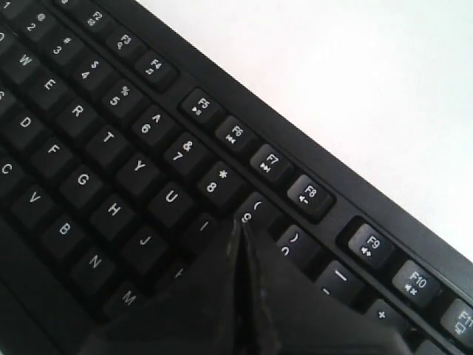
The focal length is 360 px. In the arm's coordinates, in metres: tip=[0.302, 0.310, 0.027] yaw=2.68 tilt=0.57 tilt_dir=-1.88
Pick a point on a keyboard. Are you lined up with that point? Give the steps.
Keyboard: pixel (134, 144)
Spot straight below the gripper: (243, 262)
Gap right in the picture ≈ -0.046 m
Gap up in the picture ≈ 0.046 m
Picture right, in the arm's axes = (cos(yaw), sin(yaw)) = (cos(2.68), sin(2.68)) = (-0.895, 0.445)
Picture up, in the arm's axes = (-sin(yaw), cos(yaw)) = (-0.445, -0.895)
Move = gap right × picture right + gap up × picture up = -0.046 × (-0.895, 0.445) + 0.046 × (-0.445, -0.895) = (0.021, -0.062) m
Goal = tip + move = (0.302, 0.310) + (0.021, -0.062) = (0.323, 0.248) m
Distance to move = √(0.021² + (-0.062)²) = 0.065 m
Lined up (within 0.02 m)? 0.065 ≥ 0.02, so no
